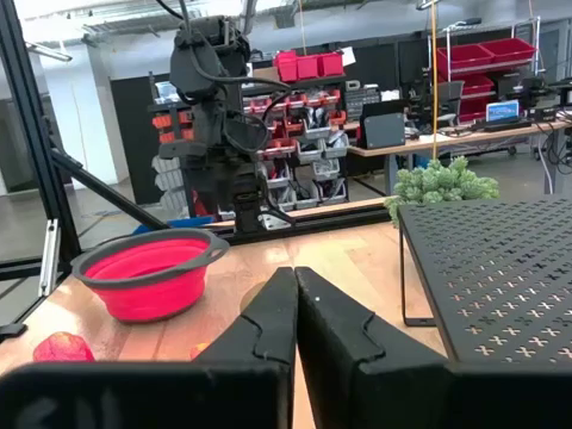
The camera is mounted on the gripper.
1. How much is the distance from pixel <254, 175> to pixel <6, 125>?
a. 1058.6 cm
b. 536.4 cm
b
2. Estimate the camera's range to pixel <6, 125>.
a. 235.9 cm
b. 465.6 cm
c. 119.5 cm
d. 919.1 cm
b
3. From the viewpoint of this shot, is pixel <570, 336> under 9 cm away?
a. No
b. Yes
a
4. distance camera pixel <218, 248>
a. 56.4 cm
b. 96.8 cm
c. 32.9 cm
a
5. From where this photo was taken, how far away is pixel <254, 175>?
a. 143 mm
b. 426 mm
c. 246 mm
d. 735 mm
d
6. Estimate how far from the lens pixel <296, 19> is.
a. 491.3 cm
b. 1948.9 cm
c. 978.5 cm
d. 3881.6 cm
a
